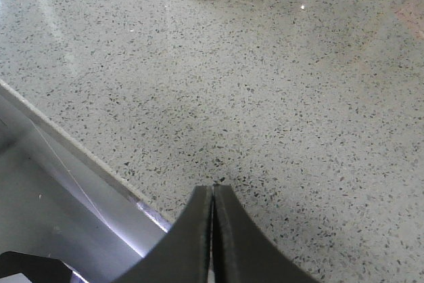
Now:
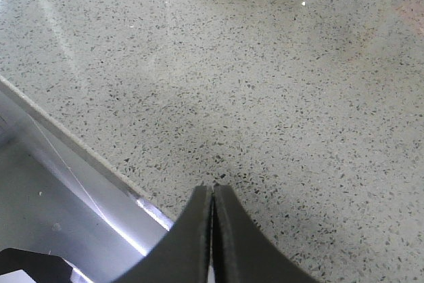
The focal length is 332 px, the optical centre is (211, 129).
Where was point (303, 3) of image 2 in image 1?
[302, 7]
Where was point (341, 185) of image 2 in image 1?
[340, 188]
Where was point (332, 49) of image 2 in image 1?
[331, 52]
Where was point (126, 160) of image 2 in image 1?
[126, 164]
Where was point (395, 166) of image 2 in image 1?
[395, 169]
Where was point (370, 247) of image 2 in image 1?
[369, 250]
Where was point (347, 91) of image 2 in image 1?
[347, 94]
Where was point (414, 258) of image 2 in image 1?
[413, 261]
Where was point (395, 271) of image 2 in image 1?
[394, 274]
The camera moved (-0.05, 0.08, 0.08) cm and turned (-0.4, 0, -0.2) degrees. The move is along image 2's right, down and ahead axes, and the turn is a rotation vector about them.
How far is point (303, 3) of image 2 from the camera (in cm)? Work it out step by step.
In image 1: (302, 7)
Lens distortion: small
Corrected for the turn = (302, 7) rotated by (0.4, 0, 0.2) degrees = (303, 5)
Disparity in y = 5 - 3 = 2 px, too small to triangulate
Depth by eye ~ 31.8 cm
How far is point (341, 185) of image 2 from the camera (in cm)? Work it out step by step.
In image 1: (340, 188)
Lens distortion: small
Corrected for the turn = (340, 188) rotated by (0.4, 0, 0.2) degrees = (340, 186)
Disparity in x = 340 - 341 = -1 px, too small to triangulate
Depth by eye ~ 22.3 cm
